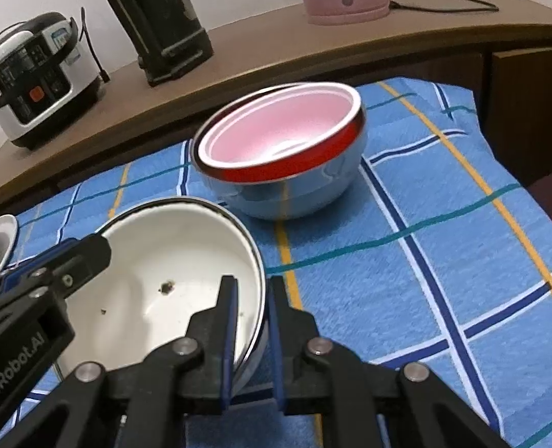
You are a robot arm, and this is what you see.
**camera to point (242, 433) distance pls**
roughly 13.7 cm

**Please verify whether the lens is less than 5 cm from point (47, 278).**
no

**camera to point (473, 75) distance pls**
roughly 36.7 cm

